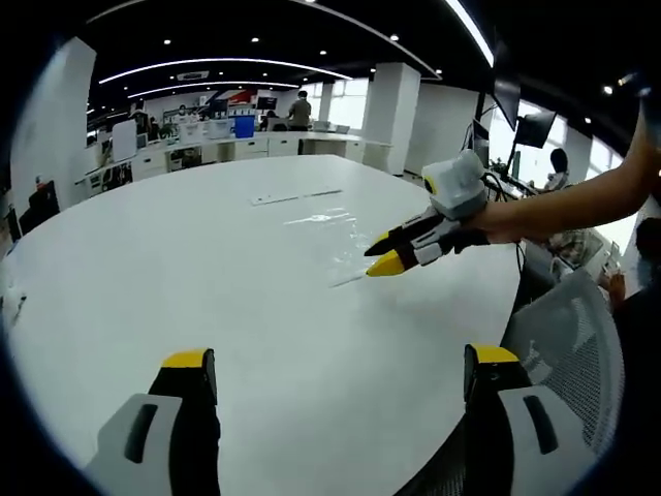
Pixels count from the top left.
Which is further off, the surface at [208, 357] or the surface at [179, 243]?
the surface at [179, 243]
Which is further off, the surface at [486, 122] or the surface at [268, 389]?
the surface at [486, 122]
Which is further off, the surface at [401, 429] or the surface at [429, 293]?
the surface at [429, 293]
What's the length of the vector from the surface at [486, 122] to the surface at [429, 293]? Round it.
502 cm
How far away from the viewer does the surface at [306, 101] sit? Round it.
387 cm
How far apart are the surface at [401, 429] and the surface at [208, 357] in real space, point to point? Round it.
19 cm
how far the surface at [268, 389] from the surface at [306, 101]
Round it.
497 cm
